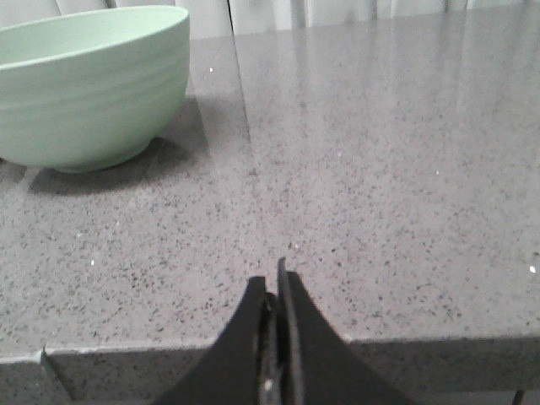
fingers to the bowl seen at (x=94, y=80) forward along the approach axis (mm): 164
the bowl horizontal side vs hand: left
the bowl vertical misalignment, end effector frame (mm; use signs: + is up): +45
